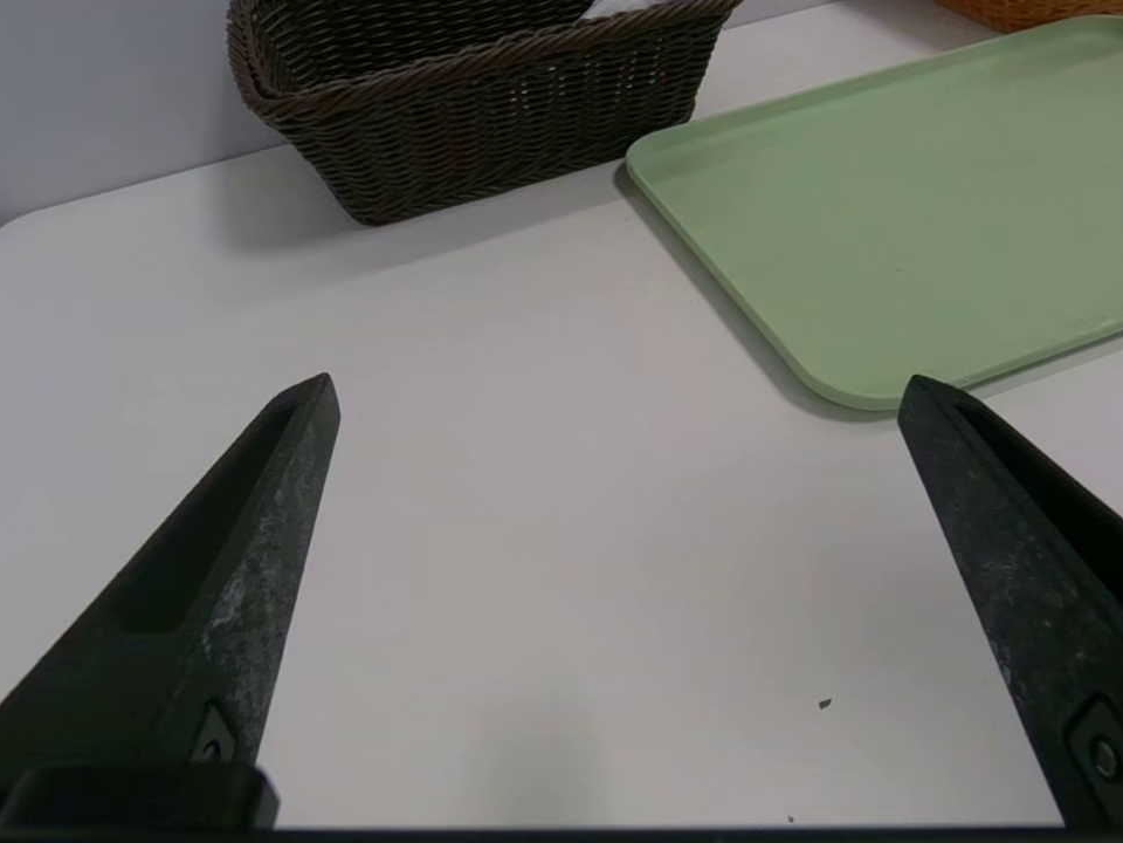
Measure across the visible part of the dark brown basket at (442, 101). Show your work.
Physical size ≈ 25.9 cm
Opposite edges: (255, 112), (690, 112)
Size in the image = 690 - 255 = 435 px
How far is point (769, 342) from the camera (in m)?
0.346
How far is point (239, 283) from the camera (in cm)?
45.0
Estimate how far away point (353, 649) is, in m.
0.279
